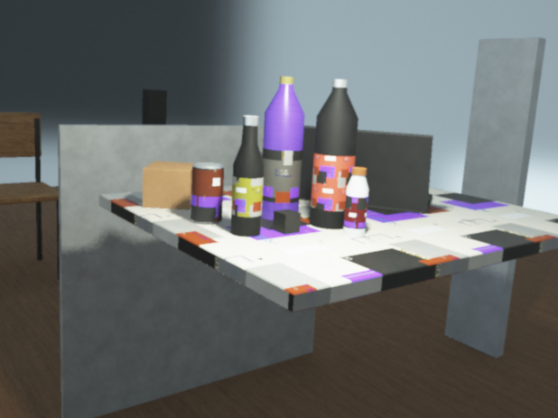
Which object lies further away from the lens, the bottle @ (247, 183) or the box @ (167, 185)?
the box
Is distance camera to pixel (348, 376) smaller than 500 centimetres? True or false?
true
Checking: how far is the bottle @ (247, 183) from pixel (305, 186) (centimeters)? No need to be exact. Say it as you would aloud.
forty-one centimetres
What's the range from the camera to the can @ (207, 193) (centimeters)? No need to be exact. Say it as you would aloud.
one hundred nineteen centimetres
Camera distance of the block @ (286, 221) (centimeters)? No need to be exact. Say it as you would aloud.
one hundred sixteen centimetres
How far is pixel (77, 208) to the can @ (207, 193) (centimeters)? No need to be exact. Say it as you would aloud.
sixty-eight centimetres
